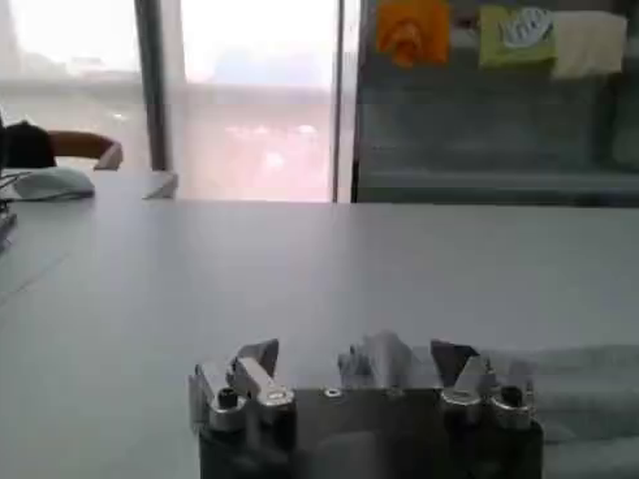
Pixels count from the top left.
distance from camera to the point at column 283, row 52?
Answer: Estimated at 157.6 centimeters.
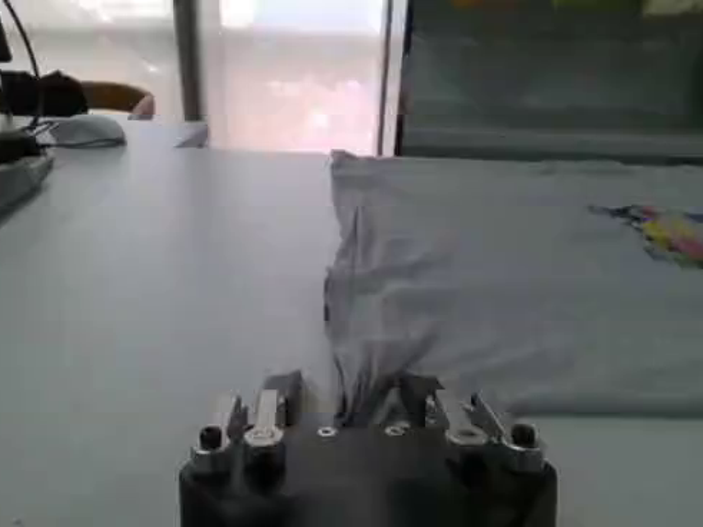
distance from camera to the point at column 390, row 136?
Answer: Estimated at 109.2 centimeters.
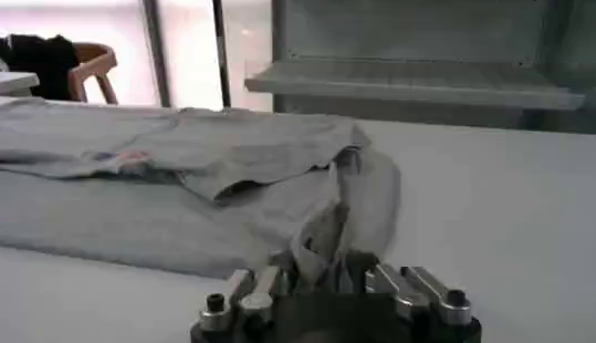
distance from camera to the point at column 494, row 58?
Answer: Estimated at 122.1 centimeters.
